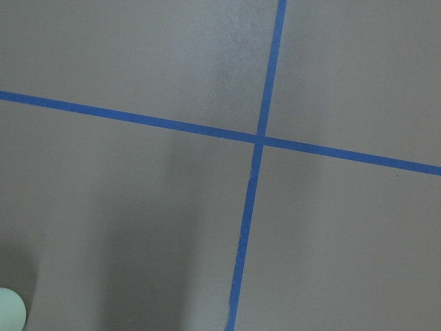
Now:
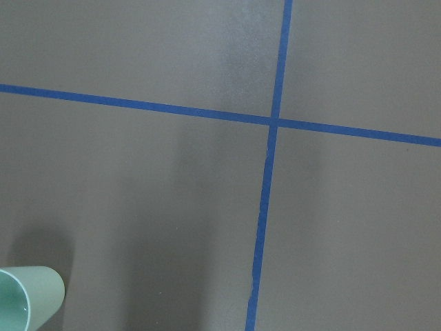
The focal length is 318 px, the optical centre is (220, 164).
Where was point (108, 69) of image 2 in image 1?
[83, 75]
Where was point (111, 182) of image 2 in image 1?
[83, 198]
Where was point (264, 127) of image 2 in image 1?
[249, 145]
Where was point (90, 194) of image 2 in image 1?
[59, 211]
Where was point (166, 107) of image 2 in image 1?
[145, 119]
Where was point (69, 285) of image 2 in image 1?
[32, 308]
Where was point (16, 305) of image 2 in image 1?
out of view
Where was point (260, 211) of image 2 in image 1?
[241, 235]
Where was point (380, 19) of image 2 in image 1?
[376, 35]
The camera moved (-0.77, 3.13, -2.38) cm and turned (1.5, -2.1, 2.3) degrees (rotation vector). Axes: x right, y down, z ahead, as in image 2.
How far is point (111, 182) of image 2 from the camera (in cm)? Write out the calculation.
Same point in image 1: (83, 198)
Lens distortion: small
Corrected for the turn = (83, 198) rotated by (-1.5, 2.1, -2.3) degrees = (98, 211)
Disparity in y = 211 - 182 = 29 px
Pixels from centre = 211 - 164 = 47 px
Depth = (focal length × move down - pixels from centre × move ahead) / disparity = (318 × 3.13 - 47 × (-2.38)) / 29 = (995.34 - (-111.86)) / 29 = 1107.2 / 29 = 38.2 cm
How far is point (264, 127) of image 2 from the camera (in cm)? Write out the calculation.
Same point in image 1: (249, 145)
Lens distortion: small
Corrected for the turn = (249, 145) rotated by (-1.5, 2.1, -2.3) degrees = (260, 152)
Disparity in y = 152 - 127 = 25 px
Pixels from centre = 152 - 164 = -12 px
Depth = (focal length × move down - pixels from centre × move ahead) / disparity = (318 × 3.13 - (-12) × (-2.38)) / 25 = (995.34 - 28.56) / 25 = 966.78 / 25 = 38.7 cm
